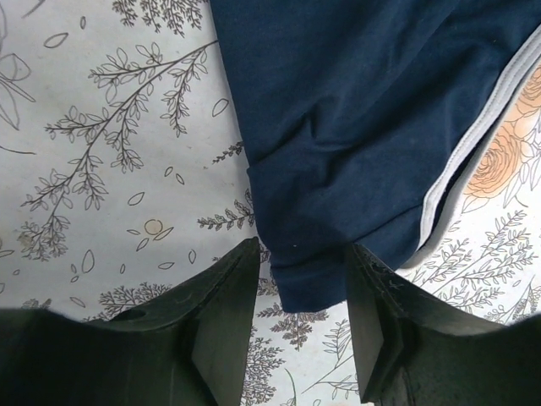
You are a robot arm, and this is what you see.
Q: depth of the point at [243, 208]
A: Roughly 6.5 in.
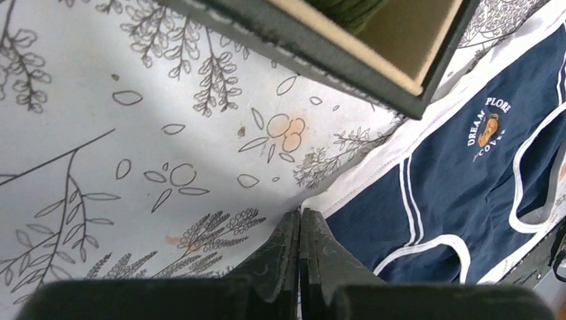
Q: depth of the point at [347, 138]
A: Roughly 5.9 in.
